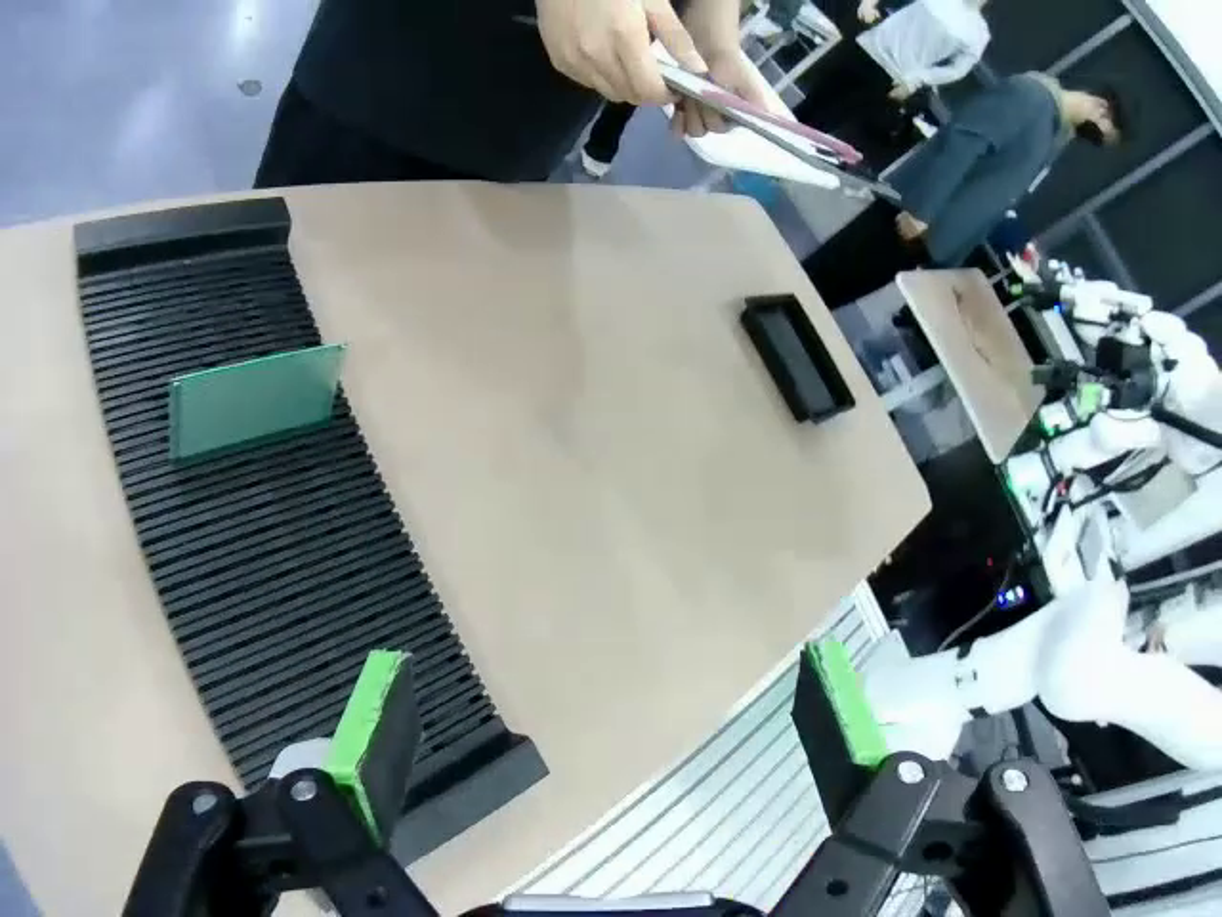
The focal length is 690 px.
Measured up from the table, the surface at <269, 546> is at 1.7cm.
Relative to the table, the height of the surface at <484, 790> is 4.5cm.
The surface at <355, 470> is 1.8cm above the table.
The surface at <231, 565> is 1.6cm above the table.
